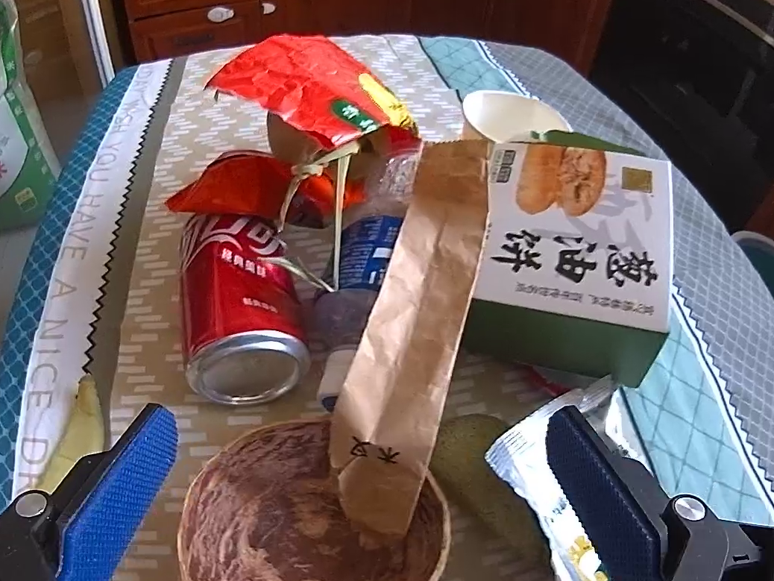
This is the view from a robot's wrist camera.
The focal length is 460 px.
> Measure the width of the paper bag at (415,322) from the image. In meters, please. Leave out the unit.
0.035
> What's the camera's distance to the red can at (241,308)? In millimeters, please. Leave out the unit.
181
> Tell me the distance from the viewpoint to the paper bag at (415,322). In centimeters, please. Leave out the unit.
17.7
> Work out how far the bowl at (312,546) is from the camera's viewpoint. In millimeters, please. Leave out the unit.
170
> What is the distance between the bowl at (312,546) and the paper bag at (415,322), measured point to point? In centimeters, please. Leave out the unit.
10.4
